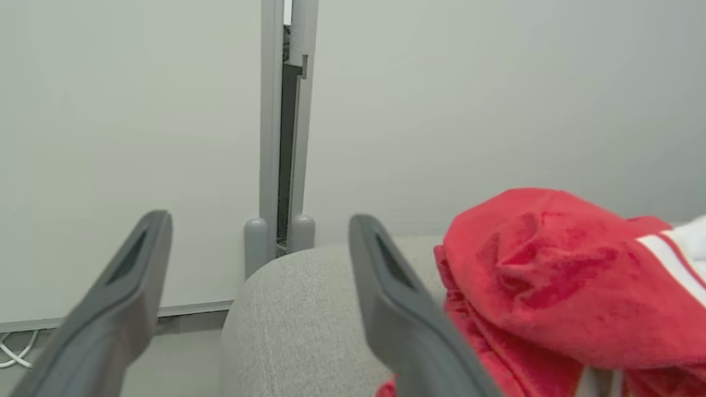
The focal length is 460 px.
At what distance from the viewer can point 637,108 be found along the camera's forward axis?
895 mm

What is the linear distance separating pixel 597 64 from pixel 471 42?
0.24 meters

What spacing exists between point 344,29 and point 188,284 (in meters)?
0.48

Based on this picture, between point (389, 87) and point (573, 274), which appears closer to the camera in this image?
point (573, 274)

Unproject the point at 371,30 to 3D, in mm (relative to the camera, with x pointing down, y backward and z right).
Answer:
(-240, -664, 23)

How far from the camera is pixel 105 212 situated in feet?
2.08

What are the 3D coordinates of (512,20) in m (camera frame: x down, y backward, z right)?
(-0.268, -0.732, 0.235)

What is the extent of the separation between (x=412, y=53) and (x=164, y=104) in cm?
37.1

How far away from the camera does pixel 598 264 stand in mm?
217

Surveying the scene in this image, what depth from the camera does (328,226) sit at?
0.79 m

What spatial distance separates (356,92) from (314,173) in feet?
0.46

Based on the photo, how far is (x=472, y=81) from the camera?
2.479 feet

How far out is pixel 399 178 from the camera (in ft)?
2.60

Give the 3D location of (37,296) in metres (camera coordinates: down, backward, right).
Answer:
(0.161, -0.650, -0.510)

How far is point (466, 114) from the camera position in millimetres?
778

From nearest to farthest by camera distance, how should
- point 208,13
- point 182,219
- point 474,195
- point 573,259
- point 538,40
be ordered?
point 573,259 < point 208,13 < point 182,219 < point 538,40 < point 474,195

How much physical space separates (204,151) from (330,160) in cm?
20.1

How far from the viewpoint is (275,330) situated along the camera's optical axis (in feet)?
1.19

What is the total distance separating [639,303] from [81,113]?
2.055ft

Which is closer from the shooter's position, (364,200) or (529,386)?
(529,386)

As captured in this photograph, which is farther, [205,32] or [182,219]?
[182,219]

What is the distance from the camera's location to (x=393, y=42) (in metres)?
0.68

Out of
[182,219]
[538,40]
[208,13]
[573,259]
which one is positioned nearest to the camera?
[573,259]
